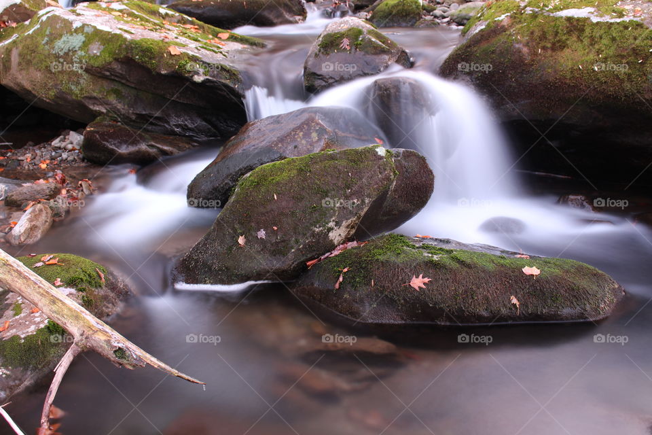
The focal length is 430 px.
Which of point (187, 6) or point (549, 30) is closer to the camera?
point (549, 30)

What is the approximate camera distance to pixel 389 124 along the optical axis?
7125 millimetres

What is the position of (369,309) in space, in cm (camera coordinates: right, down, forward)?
(42, 89, 416)

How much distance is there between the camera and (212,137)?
9055 millimetres

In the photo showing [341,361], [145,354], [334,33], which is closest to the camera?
[145,354]

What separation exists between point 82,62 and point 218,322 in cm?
650

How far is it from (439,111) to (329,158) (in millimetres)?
3196

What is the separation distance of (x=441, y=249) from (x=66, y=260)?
3902 millimetres

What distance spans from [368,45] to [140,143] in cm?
474

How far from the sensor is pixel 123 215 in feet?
22.2

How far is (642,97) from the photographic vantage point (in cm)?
582

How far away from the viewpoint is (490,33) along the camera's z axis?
277 inches

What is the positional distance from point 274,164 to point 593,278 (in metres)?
3.51

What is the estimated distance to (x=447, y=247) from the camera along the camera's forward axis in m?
4.68

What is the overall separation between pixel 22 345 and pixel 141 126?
5.95 meters

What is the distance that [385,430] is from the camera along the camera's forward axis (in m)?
3.08

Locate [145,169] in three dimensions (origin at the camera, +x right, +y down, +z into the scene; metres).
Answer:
(-3.36, -0.89, 8.03)

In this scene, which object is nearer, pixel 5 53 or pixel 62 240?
pixel 62 240

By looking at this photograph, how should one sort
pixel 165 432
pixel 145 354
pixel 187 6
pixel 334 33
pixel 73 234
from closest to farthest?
pixel 145 354, pixel 165 432, pixel 73 234, pixel 334 33, pixel 187 6

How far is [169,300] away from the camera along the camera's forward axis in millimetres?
4691

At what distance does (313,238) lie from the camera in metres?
4.57

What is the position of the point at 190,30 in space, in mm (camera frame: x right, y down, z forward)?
(-2963, -4077, 9438)

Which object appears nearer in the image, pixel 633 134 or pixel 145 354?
pixel 145 354
